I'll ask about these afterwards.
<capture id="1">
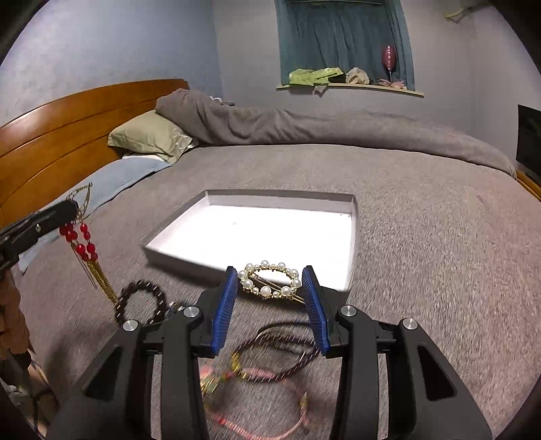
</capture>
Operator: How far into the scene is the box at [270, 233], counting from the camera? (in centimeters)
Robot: Around 31.3 centimeters.
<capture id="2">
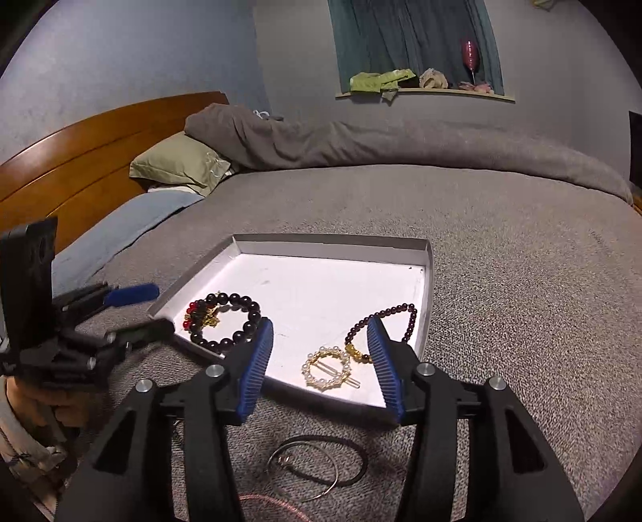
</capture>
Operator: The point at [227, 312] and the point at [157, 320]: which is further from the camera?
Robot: The point at [227, 312].
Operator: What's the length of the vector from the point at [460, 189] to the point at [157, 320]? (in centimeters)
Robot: Around 57.3 centimeters.
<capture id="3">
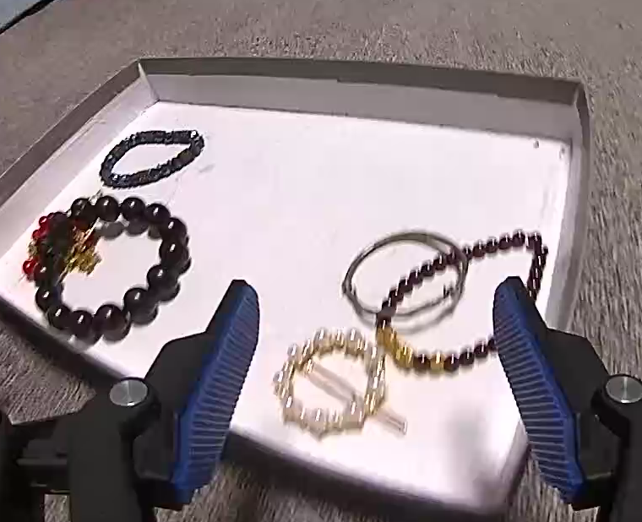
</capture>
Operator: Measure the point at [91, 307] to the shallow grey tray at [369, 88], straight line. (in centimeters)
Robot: Around 18.0 centimeters.
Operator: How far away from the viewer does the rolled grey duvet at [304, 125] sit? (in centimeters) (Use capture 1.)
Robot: Around 79.3 centimeters.
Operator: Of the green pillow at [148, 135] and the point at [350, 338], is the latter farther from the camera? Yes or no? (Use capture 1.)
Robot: No.
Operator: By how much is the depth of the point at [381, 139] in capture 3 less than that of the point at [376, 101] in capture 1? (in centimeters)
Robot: 141.7 centimeters.
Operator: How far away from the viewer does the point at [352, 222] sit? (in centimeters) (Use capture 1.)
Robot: Around 29.6 centimeters.
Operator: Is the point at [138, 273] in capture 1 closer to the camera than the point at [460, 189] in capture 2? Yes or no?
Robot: Yes.
